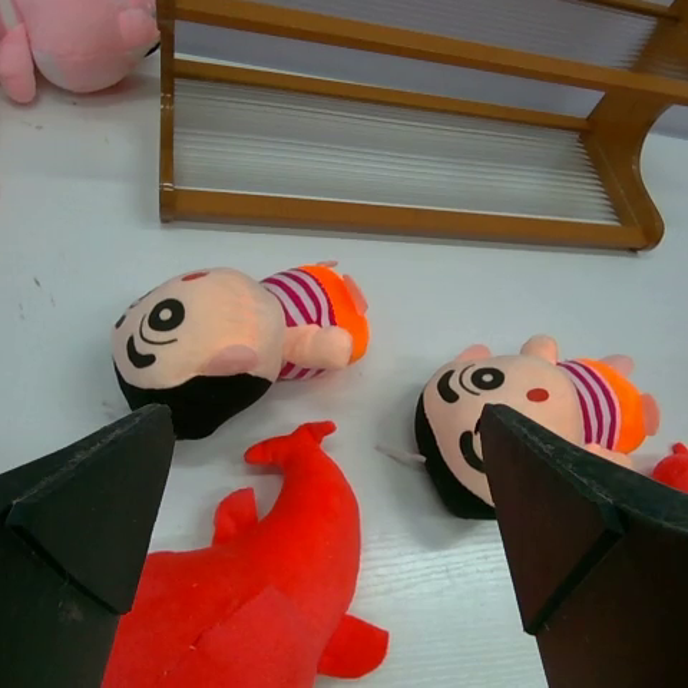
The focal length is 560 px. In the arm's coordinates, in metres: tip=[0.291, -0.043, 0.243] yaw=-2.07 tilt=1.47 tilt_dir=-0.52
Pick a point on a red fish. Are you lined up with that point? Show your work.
Red fish: pixel (244, 612)
Where the gripper would land if it went straight down: (257, 557)
Error right in the picture ≈ -0.005 m
Error up in the picture ≈ -0.028 m
Picture right, in the arm's axes = (cos(yaw), sin(yaw)) = (cos(-2.07), sin(-2.07)) = (-0.479, -0.878)
Picture up, in the arm's axes = (-sin(yaw), cos(yaw)) = (0.878, -0.479)
Move = error right * picture right + error up * picture up = -0.005 * (-0.479, -0.878) + (-0.028) * (0.878, -0.479) = (-0.022, 0.018) m
Goal = tip + move = (0.291, -0.043) + (-0.022, 0.018) = (0.269, -0.025) m
Length of the move = sqrt((-0.022)^2 + 0.018^2) = 0.028 m
Lined up (within 0.02 m)? 0.028 >= 0.02, so no
